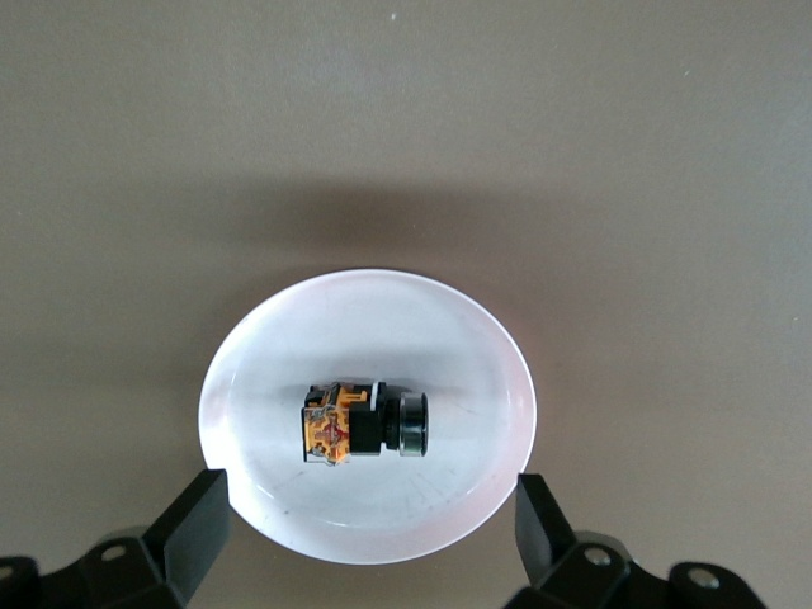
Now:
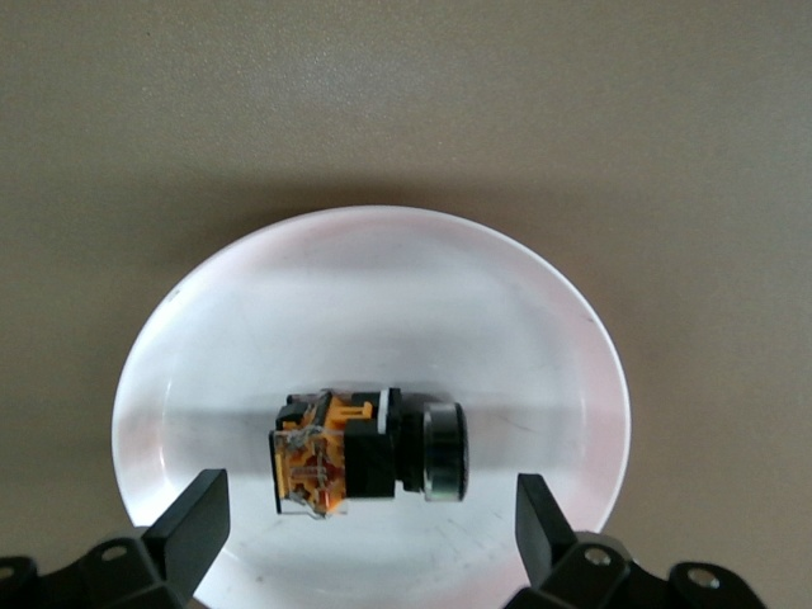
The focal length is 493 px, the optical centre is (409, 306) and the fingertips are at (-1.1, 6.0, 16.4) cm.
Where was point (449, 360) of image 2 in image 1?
[419, 363]
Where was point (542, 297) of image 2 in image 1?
[481, 325]
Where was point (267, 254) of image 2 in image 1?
[301, 296]
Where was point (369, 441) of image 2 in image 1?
[364, 416]
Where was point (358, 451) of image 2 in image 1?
[357, 422]
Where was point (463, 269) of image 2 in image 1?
[428, 306]
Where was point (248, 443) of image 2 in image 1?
[282, 416]
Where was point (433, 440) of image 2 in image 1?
[406, 416]
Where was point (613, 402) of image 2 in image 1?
[527, 396]
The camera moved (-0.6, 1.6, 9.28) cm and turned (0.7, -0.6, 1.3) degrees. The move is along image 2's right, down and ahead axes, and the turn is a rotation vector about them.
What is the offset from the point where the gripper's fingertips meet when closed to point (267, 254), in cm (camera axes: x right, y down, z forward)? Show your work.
Match in image 1: (301, 296)
Lens distortion: small
Corrected for the turn = (301, 296) rotated by (-0.7, 0.6, -1.3) degrees = (306, 304)
Shift in y = 304 - 254 = 50 px
Pixels from centre = 304 - 306 = -2 px
Depth = (focal length * move down - pixels from centre * move ahead) / shift = (493 * 1.6 - (-2) * 9.28) / 50 = (788.8 - (-18.56)) / 50 = 807.36 / 50 = 16.1 cm
Right of the camera = (x - centre x) * depth / focal length = (267 - 409) * 16.1 / 493 = -4.6 cm
Down from the camera = (y - centre y) * depth / focal length = (254 - 306) * 16.1 / 493 = -1.7 cm
Offset = (right, down, depth) - fingertips = (-4.6, -1.7, 16.1) - (-1.1, 6.0, 16.4) = (-3.5, -7.7, -0.3) cm
Between the fingers? no
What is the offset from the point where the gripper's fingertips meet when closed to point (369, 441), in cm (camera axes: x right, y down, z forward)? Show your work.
Match in image 1: (364, 416)
Lens distortion: small
Corrected for the turn = (364, 416) rotated by (-0.7, 0.6, -1.3) degrees = (372, 423)
Shift in y = 423 - 441 = -18 px
Pixels from centre = 423 - 306 = 117 px
Depth = (focal length * move down - pixels from centre * move ahead) / shift = (493 * 1.6 - 117 * 9.28) / (-18) = (788.8 - 1085.76) / (-18) = -296.96 / (-18) = 16.5 cm
Right of the camera = (x - centre x) * depth / focal length = (369 - 409) * 16.5 / 493 = -1.3 cm
Down from the camera = (y - centre y) * depth / focal length = (441 - 306) * 16.5 / 493 = 4.5 cm
Offset = (right, down, depth) - fingertips = (-1.3, 4.5, 16.5) - (-1.1, 6.0, 16.4) = (-0.2, -1.5, 0.1) cm
Between the fingers? maybe
